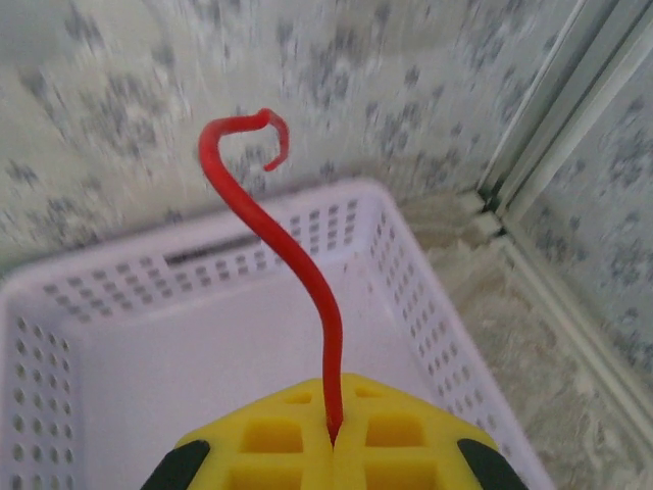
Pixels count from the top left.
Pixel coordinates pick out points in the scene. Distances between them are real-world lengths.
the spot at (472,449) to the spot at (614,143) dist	13.4 in
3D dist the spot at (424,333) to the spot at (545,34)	8.9 in
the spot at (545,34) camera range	10.9 in
